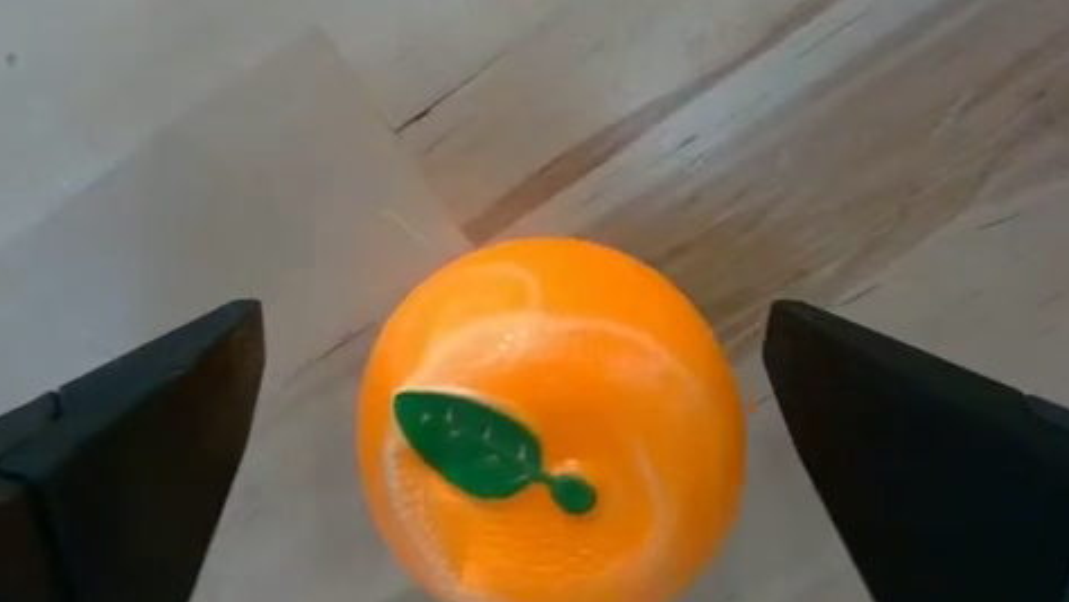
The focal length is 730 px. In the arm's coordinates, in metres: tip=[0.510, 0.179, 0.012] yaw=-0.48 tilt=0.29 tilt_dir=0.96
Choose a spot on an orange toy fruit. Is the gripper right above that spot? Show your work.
Orange toy fruit: pixel (551, 420)
Spot straight below the gripper: (533, 340)
Gap right in the image ≈ -0.001 m
Gap up in the image ≈ -0.002 m
Image right, in the arm's axes = (cos(yaw), sin(yaw)) = (cos(-0.48), sin(-0.48)) = (0.887, -0.462)
Image up, in the arm's axes = (-sin(yaw), cos(yaw)) = (0.462, 0.887)
Move = gap right · image right + gap up · image up = -0.001 · (0.887, -0.462) + (-0.002) · (0.462, 0.887) = (-0.002, -0.001) m
New position = tip + move = (0.510, 0.179) + (-0.002, -0.001) = (0.508, 0.178) m
Distance to move = √((-0.002)² + (-0.001)²) = 0.002 m
Lined up (within 0.02 m)? 0.002 < 0.02, so yes
